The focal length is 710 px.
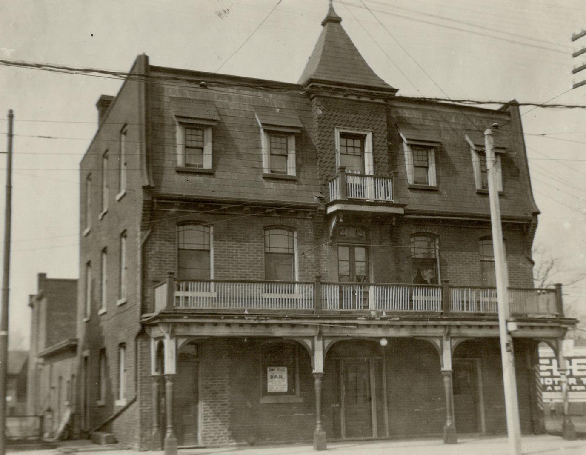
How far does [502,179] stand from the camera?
87.0ft

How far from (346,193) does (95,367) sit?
1151 cm

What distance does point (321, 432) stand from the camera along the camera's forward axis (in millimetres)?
19713

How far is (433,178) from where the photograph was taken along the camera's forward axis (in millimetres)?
25328

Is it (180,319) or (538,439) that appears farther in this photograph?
(538,439)

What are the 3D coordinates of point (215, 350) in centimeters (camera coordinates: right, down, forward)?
(-231, 368, 2126)

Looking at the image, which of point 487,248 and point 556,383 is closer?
point 487,248

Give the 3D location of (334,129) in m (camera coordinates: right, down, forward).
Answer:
(1.40, -3.33, 24.19)

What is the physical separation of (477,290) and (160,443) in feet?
37.1

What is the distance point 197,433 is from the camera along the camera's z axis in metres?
20.7

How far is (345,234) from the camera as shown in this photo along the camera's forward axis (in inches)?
934

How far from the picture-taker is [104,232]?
25.8 meters

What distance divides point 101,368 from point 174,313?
27.3 feet

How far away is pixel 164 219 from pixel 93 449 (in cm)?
714

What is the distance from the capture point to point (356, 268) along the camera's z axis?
23701 mm

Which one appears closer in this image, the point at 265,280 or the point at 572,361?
the point at 265,280

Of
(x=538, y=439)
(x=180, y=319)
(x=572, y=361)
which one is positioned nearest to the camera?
(x=180, y=319)

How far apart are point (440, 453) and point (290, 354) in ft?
18.6

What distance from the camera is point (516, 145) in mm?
27203

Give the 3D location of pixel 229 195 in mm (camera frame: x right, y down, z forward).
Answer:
(-1977, -989, 22111)

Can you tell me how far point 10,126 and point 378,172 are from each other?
39.6ft

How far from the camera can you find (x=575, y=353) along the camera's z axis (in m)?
36.9

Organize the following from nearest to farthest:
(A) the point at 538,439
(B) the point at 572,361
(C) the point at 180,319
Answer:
(C) the point at 180,319
(A) the point at 538,439
(B) the point at 572,361
